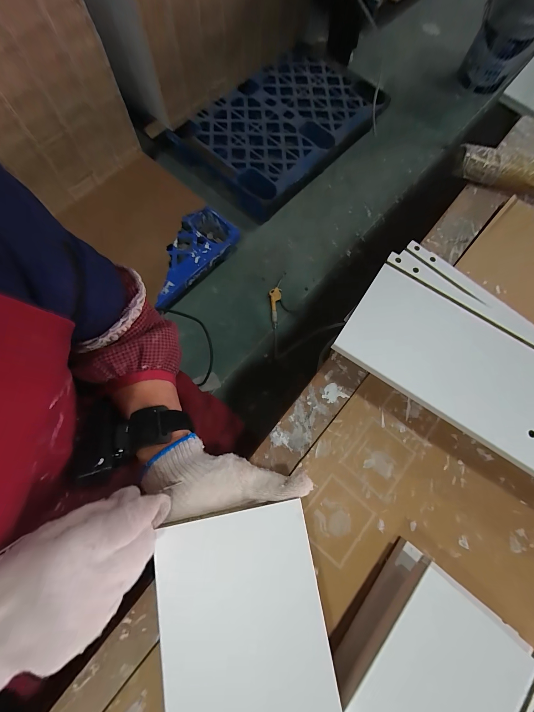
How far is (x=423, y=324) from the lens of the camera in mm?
275

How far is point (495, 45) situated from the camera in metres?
1.466

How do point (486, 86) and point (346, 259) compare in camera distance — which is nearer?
point (346, 259)

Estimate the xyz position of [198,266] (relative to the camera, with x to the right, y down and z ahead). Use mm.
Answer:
(-274, -356, 1074)

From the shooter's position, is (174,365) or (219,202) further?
(219,202)

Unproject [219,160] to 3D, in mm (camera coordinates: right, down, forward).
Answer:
(-212, -862, 1194)

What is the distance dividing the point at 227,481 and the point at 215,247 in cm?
103.7

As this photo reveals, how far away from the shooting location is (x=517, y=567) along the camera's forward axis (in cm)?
27.1

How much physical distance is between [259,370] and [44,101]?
1.096m

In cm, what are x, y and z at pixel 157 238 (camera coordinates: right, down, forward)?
(-51.2, -54.7, 126.3)

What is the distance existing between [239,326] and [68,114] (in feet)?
2.924

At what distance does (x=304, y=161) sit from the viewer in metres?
1.162

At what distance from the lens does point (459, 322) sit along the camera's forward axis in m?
0.265

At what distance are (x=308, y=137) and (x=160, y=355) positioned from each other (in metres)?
1.339

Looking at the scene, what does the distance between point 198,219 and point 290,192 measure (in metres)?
0.426

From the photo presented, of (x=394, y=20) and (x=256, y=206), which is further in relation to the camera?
(x=394, y=20)

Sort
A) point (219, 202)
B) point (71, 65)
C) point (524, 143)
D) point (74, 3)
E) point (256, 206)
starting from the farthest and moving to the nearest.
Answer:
1. point (219, 202)
2. point (256, 206)
3. point (71, 65)
4. point (74, 3)
5. point (524, 143)

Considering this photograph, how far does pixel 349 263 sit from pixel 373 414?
1116mm

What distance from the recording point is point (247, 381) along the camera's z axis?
1.110 meters

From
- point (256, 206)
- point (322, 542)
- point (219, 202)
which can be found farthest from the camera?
point (219, 202)

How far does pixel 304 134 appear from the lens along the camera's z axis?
1173mm

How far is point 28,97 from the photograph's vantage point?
32.06 inches

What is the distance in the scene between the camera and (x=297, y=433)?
0.302 meters
